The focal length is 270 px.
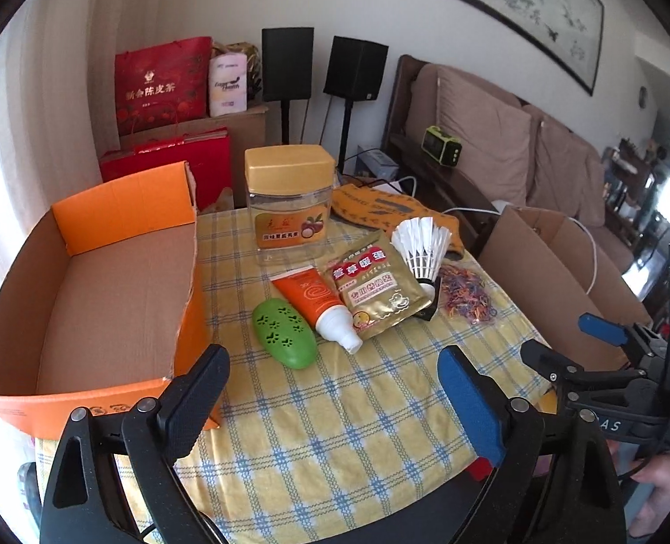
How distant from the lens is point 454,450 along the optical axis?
0.176 meters

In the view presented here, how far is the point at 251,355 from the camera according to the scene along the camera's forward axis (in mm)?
231

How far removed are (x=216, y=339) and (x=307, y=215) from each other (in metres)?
0.157

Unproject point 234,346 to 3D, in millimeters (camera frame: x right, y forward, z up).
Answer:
(-92, 234, -68)

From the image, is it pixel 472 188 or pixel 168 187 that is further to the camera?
pixel 472 188

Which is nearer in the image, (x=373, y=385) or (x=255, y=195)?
(x=373, y=385)

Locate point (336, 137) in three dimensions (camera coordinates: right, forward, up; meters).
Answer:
(0.006, 0.985, 0.524)

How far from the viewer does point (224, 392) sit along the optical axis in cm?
20.0

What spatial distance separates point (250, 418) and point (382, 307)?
0.502ft

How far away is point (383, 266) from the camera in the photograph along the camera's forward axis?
0.918 feet

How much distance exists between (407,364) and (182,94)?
657 mm

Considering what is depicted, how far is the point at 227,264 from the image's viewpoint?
12.15 inches

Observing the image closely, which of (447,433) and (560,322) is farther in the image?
(560,322)

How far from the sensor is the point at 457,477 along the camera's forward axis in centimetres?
17.7

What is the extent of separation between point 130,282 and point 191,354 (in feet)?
0.651

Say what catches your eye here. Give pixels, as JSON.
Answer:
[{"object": "orange box", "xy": [92, 291]}]

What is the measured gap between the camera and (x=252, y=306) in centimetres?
26.9

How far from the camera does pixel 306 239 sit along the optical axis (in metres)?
0.308
